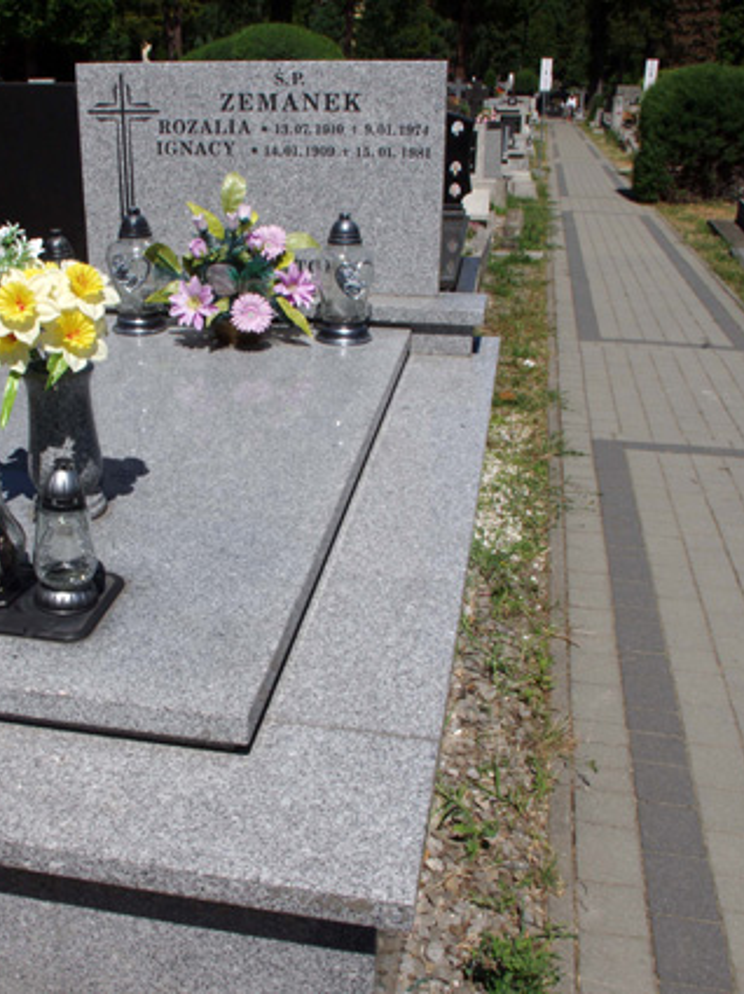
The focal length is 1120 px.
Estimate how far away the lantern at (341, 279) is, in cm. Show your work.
Edge pixels: (349, 214), (340, 345)
Actual size ≈ 35.4 cm
Size in the image = √((349 - 340)² + (345 - 214)²) = 131 px
Depth = focal length × actual size / size in the image = 1120 × 35.4 / 131 = 302.7 cm
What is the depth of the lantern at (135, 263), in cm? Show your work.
Edge pixels: (128, 208), (145, 335)
Actual size ≈ 36.1 cm
Size in the image = √((145 - 128)² + (335 - 208)²) = 128 px
Depth = focal length × actual size / size in the image = 1120 × 36.1 / 128 = 315.9 cm
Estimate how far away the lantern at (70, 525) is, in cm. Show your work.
Edge pixels: (57, 458), (75, 612)
Actual size ≈ 27.5 cm
Size in the image = √((75 - 57)² + (612 - 458)²) = 155 px
Depth = focal length × actual size / size in the image = 1120 × 27.5 / 155 = 198.7 cm
